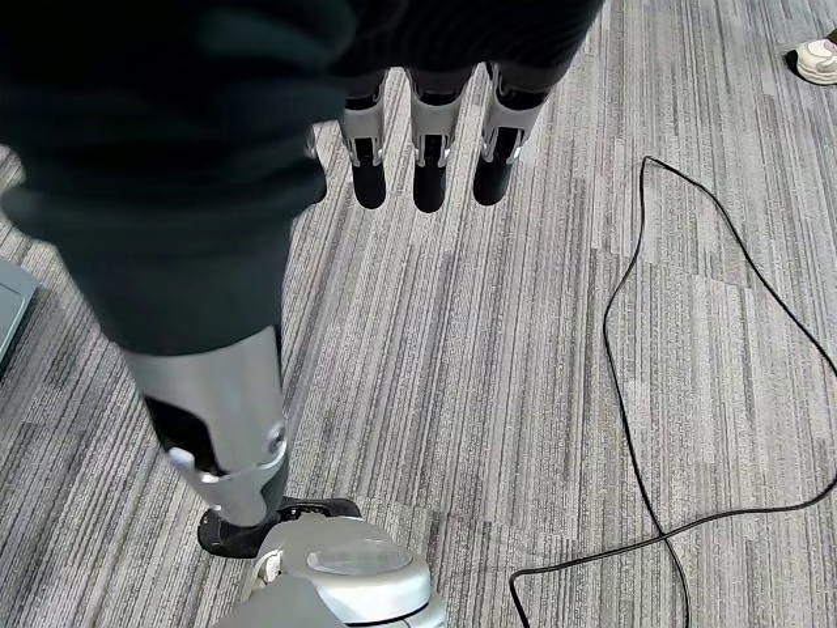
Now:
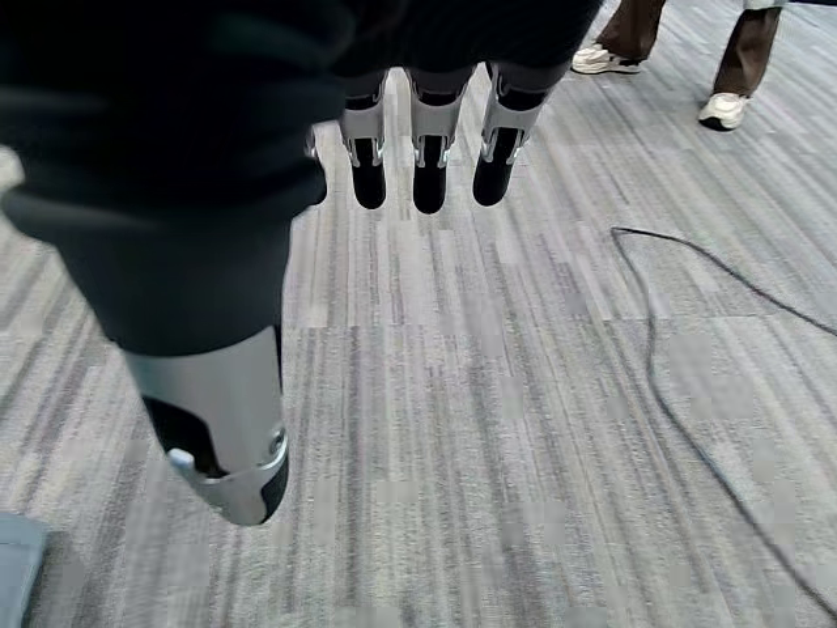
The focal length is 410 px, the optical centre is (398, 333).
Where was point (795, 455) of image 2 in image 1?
[698, 411]
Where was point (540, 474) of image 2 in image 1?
[473, 360]
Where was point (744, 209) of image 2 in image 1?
[787, 179]
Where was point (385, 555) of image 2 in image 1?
[321, 383]
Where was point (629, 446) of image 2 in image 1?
[559, 361]
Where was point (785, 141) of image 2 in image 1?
out of view
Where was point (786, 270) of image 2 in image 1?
[791, 252]
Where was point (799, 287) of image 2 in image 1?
[793, 272]
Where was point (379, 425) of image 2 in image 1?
[348, 281]
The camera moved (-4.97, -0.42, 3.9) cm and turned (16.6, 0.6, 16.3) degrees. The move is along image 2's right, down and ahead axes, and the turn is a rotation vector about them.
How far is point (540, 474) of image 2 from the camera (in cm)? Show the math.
Same point in image 1: (473, 360)
Lens distortion: small
Without the rotation = (473, 360) rotated by (-16.6, -0.6, -16.3) degrees = (495, 460)
Shift in x = 495 − 540 = -45 px
Pixels from centre = 495 − 398 = 97 px
Depth = (focal length × move right − pixels from centre × move ahead) ÷ shift = (410 × (-4.97) − 97 × 3.9) ÷ (-45) = (-2037.7 − 378.3) ÷ (-45) = -2416 ÷ (-45) = 53.7 cm
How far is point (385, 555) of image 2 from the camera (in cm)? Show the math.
Same point in image 1: (321, 383)
Lens distortion: small
Without the rotation = (321, 383) rotated by (-16.6, -0.6, -16.3) degrees = (346, 533)
Shift in x = 346 − 385 = -39 px
Pixels from centre = 346 − 398 = -52 px
Depth = (focal length × move right − pixels from centre × move ahead) ÷ shift = (410 × (-4.97) − (-52) × 3.9) ÷ (-39) = (-2037.7 − (-202.8)) ÷ (-39) = -1834.9 ÷ (-39) = 47.0 cm
